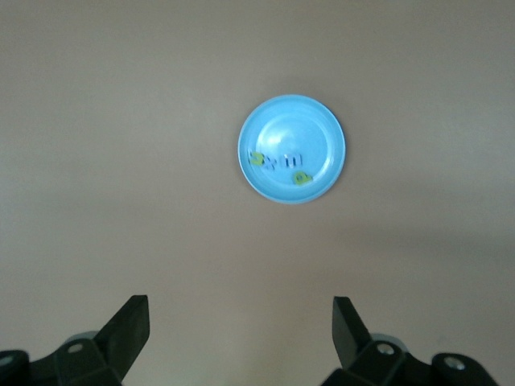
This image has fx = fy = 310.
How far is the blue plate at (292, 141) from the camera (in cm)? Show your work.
Real size: about 20.1 cm
Edge pixels: (292, 95), (292, 203)
Size in the image = 203 - 95 = 108 px
Distance from the camera = focal length * real size / size in the image = 310 * 20.1 / 108 = 57.7 cm
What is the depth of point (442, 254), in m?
0.593
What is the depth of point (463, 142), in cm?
56.0
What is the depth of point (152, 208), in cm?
67.1
